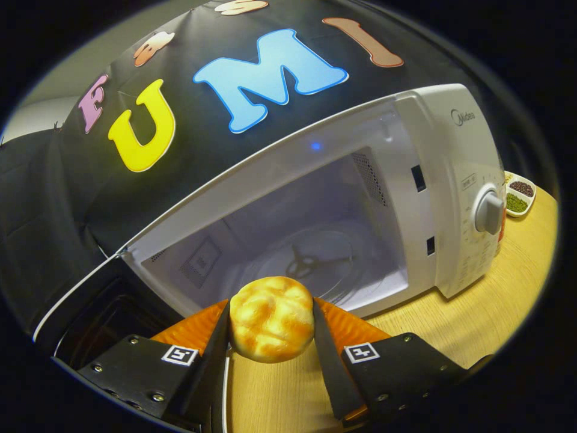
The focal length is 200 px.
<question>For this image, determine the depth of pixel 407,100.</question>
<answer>0.094 m</answer>
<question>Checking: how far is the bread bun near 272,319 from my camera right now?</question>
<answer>0.103 m</answer>
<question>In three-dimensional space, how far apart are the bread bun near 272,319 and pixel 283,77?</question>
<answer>0.550 m</answer>
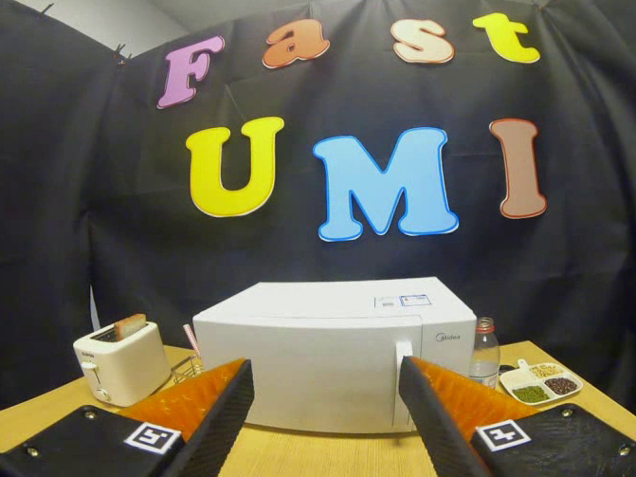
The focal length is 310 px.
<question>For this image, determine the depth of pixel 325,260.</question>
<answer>0.782 m</answer>
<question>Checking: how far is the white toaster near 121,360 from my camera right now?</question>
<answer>0.452 m</answer>
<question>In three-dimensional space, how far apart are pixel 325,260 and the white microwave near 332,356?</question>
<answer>0.431 m</answer>
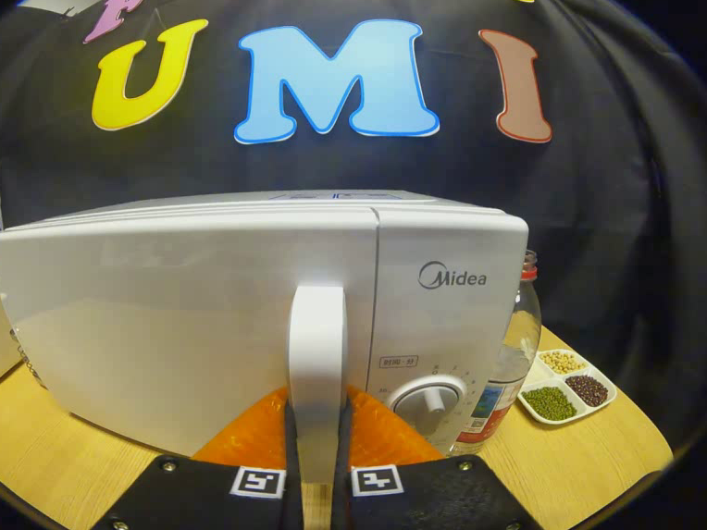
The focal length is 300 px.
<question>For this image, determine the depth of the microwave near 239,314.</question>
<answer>0.119 m</answer>
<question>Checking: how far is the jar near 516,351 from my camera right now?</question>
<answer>0.176 m</answer>
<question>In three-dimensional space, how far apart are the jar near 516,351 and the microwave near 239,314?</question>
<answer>0.174 m</answer>
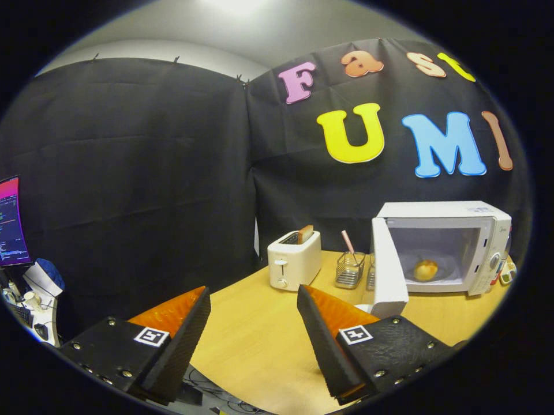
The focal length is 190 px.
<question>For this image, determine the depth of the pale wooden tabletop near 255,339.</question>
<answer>0.309 m</answer>
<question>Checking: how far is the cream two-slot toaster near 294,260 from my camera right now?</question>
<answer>0.489 m</answer>
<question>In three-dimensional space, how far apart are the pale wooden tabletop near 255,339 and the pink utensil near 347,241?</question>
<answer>0.447 m</answer>
